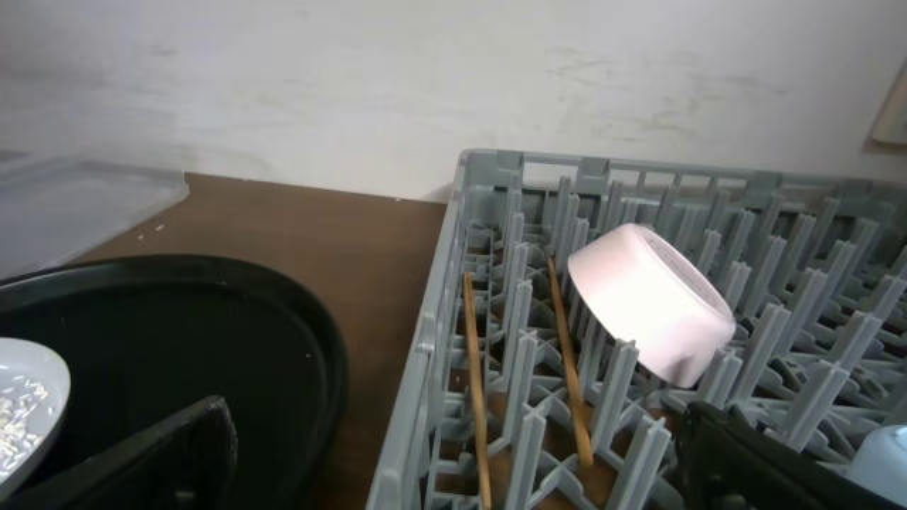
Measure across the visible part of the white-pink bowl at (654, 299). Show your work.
Physical size ~ 10.1 cm
Edges: (594, 243), (710, 359)
Apparent size = sqrt((710 - 594)**2 + (359 - 243)**2) = 164 px
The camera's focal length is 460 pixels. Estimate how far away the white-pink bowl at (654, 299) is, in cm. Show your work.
Depth = focal length * physical size / apparent size = 460 * 10.1 / 164 = 28.3 cm
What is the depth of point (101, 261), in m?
0.438
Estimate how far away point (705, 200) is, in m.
0.509
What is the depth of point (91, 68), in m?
0.667
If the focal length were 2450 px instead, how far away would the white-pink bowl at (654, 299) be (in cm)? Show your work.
Depth = focal length * physical size / apparent size = 2450 * 10.1 / 164 = 150.9 cm
